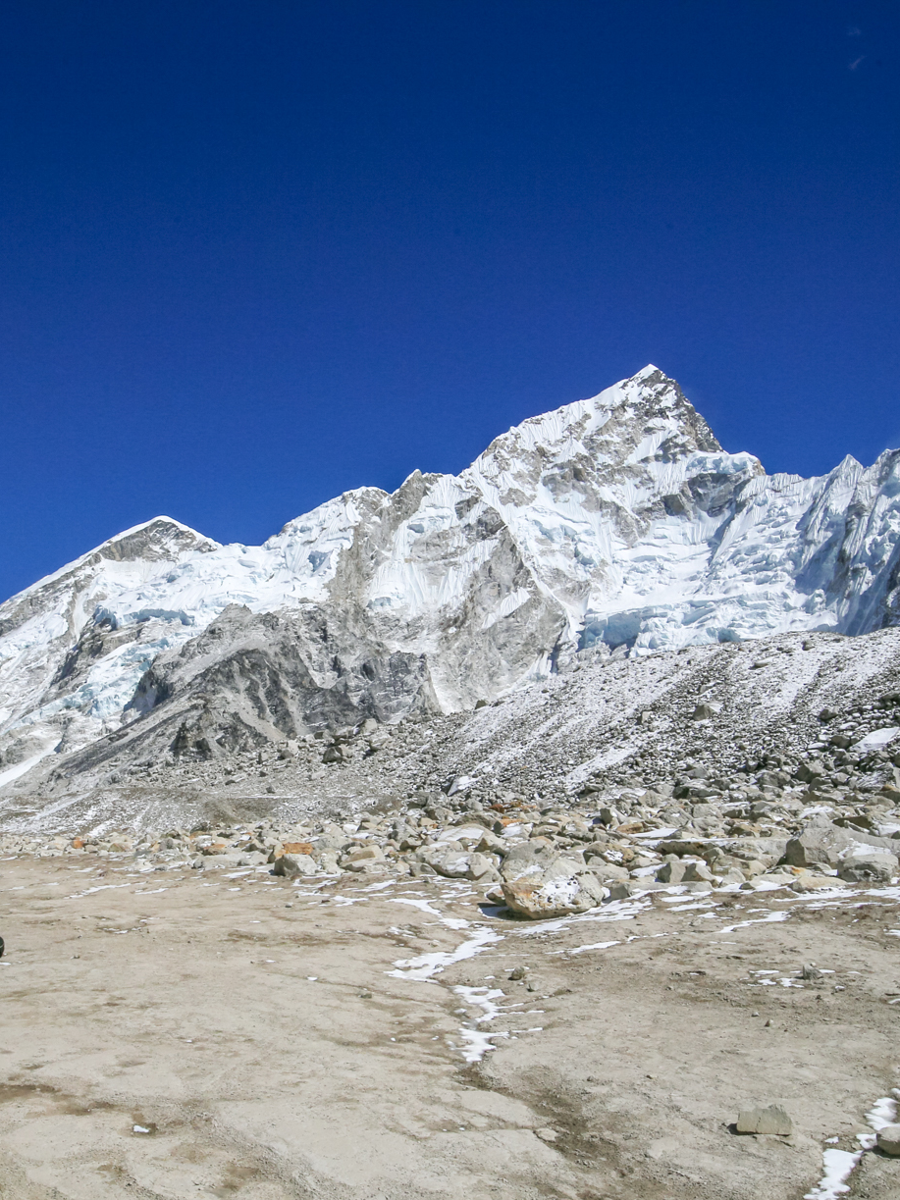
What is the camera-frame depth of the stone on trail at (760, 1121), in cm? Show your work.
Opposite edges: (735, 1123), (793, 1126)
Real size across the view ≈ 35.2 cm
Size in pixels = √((793 − 735)² + (1126 − 1123)²) = 58 px
Focal length ≈ 930 px
Distance = focal length × real size ÷ size in pixels = 930 × 35.2 ÷ 58 = 564.4 cm
